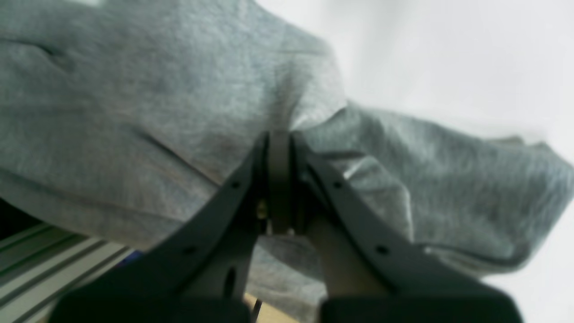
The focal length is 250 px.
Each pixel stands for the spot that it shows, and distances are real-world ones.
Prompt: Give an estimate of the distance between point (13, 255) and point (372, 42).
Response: 36cm

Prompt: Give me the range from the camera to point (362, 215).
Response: 7cm

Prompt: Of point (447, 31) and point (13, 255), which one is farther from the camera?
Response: point (13, 255)

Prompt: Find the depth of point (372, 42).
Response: 18cm

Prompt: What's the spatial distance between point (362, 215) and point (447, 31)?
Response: 18cm

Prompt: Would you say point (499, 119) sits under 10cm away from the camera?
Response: nope

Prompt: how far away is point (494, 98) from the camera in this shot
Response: 18cm

